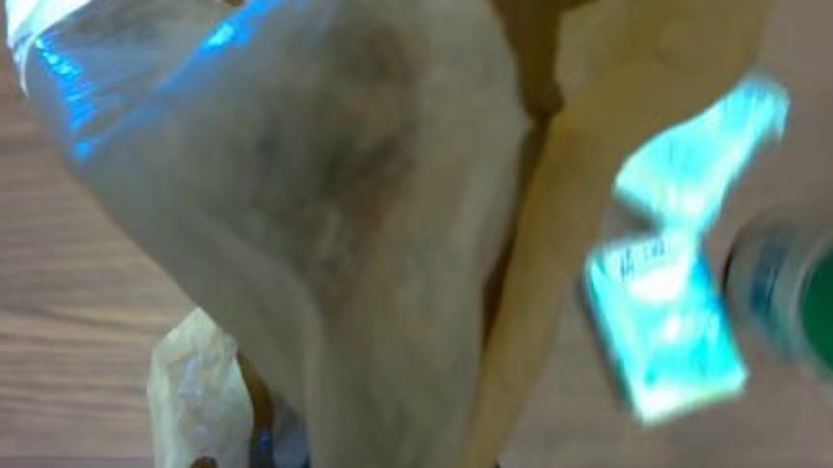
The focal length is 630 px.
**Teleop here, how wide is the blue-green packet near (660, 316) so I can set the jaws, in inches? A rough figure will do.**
2 in

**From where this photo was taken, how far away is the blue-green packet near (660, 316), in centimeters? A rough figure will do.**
28 cm

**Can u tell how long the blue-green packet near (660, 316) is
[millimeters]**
79 mm

